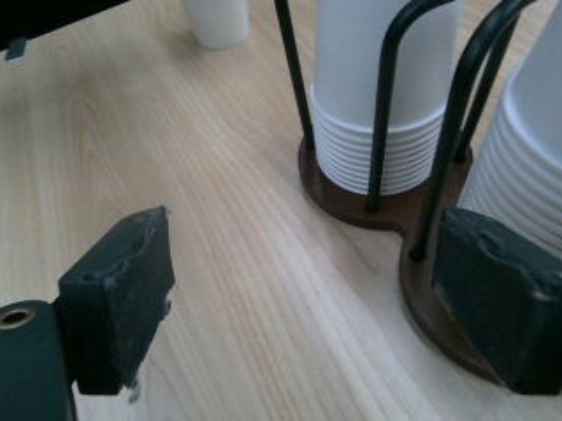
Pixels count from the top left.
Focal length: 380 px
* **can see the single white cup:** Y.
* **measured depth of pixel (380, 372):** 178 mm.
